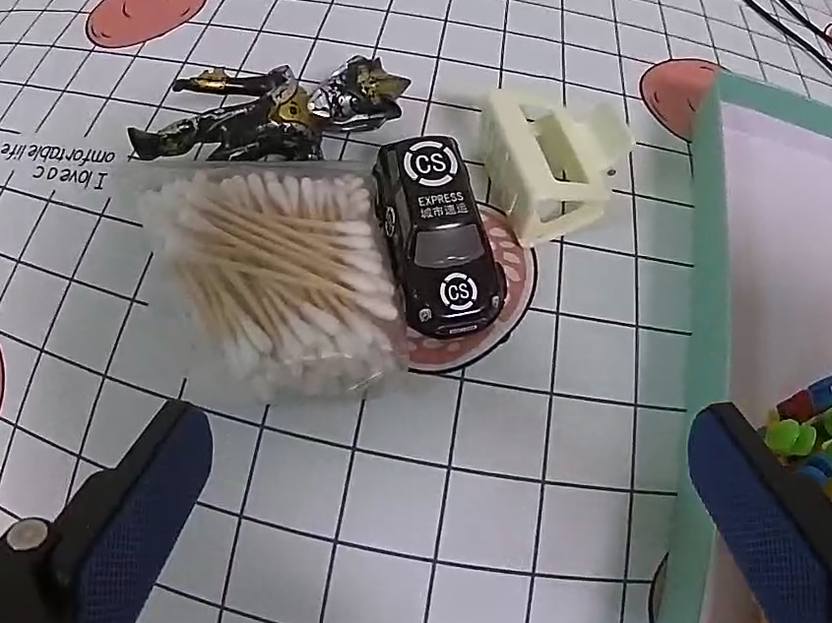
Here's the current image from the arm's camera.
direction to move the teal tray at 707,272 to reach the cotton swab box at 277,278, left or right: left
To place the black toy car at the teal tray at 707,272, the robot would have to move it horizontally to the right in the image.
